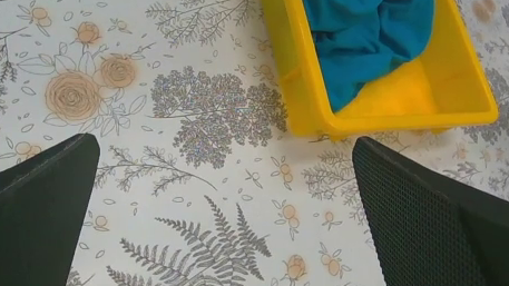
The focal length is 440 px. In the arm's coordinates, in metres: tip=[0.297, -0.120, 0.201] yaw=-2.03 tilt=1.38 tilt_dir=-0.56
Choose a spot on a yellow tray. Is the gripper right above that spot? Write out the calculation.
Yellow tray: at (291, 55)
Where the gripper would land: (98, 229)
Error right in the image ≈ 0.141 m
Error up in the image ≈ 0.159 m
Image right, in the arm's axes = (cos(yaw), sin(yaw)) = (cos(-2.03), sin(-2.03)) = (-0.443, -0.896)
Image up, in the arm's axes = (-sin(yaw), cos(yaw)) = (0.896, -0.443)
Move = error right · image right + error up · image up = 0.141 · (-0.443, -0.896) + 0.159 · (0.896, -0.443) = (0.080, -0.197) m
New position = tip + move = (0.297, -0.120) + (0.080, -0.197) = (0.377, -0.317) m
Length of the move = √(0.080² + (-0.197)²) = 0.213 m
Lined up (within 0.02 m)? 0.213 ≥ 0.02, so no
